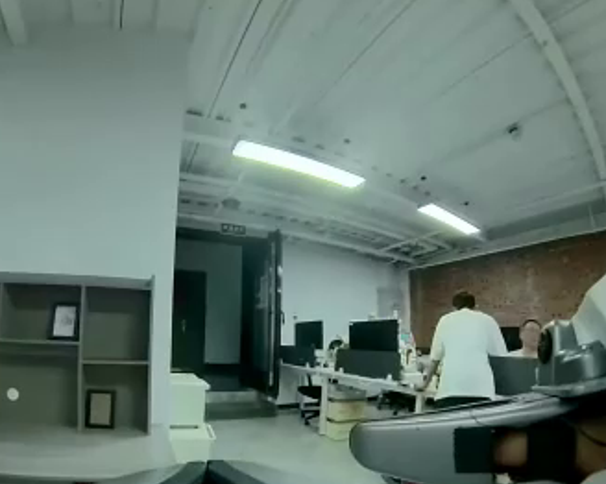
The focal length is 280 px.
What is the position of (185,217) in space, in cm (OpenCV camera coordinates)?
(-145.1, -37.5, 344.3)

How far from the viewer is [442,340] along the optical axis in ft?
6.32

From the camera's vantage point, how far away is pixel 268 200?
3398 mm

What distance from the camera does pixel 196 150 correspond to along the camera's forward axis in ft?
8.35

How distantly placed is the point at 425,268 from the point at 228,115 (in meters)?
4.50

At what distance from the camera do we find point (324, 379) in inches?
116.21

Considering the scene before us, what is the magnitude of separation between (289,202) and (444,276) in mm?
3290

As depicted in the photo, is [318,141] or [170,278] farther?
[318,141]

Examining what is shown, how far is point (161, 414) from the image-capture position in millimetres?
850

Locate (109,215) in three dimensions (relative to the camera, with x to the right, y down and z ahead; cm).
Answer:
(-75.7, -15.5, 98.1)

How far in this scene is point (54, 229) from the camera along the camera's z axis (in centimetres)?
83.1

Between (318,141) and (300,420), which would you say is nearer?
(318,141)

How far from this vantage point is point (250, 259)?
4379mm

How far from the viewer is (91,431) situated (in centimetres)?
61.6

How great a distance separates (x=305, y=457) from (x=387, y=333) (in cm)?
133.4

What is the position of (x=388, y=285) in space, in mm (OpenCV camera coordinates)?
(1589, 739, 5374)

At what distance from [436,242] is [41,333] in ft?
17.46

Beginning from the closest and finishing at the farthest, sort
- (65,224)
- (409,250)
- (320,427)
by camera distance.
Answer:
(65,224), (320,427), (409,250)

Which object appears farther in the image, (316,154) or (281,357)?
(281,357)

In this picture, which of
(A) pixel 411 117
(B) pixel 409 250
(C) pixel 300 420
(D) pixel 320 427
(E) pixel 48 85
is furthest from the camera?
(B) pixel 409 250

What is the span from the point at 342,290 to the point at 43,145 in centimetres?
437.3

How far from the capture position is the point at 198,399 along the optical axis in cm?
129.6

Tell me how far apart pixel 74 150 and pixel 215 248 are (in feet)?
13.44
